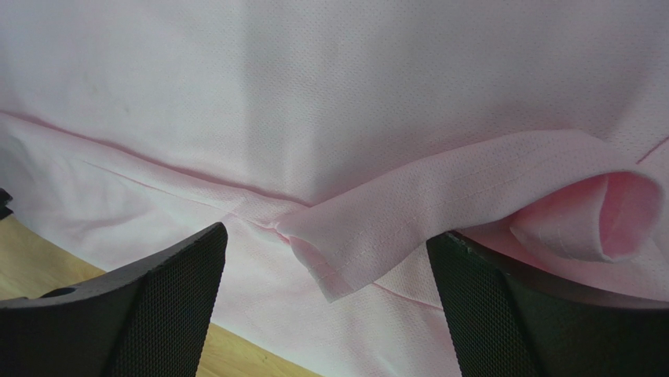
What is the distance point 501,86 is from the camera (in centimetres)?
12.1

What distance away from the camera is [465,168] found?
4.94 inches

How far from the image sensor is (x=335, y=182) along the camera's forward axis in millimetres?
167

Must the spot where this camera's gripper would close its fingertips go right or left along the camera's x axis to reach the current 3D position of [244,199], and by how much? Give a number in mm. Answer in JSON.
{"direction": "left", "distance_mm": 49}

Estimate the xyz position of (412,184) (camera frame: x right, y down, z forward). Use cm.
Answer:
(3.2, 0.0, 13.3)

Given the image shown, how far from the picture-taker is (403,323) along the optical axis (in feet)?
0.60

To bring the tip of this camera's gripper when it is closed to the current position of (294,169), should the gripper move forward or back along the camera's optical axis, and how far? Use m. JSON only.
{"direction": "forward", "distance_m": 0.025}

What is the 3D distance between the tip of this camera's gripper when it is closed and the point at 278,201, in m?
0.05

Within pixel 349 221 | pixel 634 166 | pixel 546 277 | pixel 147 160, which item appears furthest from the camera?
pixel 147 160

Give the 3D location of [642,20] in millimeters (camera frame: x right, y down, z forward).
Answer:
(92, -49, 100)

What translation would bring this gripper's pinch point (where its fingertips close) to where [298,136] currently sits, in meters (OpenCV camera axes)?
(-0.015, -0.042, 0.016)

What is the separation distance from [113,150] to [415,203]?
21.2 cm

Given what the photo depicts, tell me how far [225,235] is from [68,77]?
17.6cm

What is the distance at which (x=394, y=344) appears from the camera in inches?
7.52

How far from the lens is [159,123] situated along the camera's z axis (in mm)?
204

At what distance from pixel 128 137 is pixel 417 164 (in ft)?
0.63

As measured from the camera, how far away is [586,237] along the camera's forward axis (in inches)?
4.58

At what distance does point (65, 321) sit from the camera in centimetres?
5.9

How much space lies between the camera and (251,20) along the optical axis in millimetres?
153

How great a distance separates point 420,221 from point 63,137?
0.884ft

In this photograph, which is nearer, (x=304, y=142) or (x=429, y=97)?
(x=429, y=97)

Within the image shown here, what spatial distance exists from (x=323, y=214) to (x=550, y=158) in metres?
0.09

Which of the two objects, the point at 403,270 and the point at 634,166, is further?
the point at 403,270

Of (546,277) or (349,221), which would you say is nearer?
(546,277)

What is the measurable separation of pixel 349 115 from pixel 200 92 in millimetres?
86

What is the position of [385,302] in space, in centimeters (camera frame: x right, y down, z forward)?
(3.0, 6.3, 18.2)

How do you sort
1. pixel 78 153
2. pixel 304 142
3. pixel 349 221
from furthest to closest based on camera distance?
1. pixel 78 153
2. pixel 304 142
3. pixel 349 221
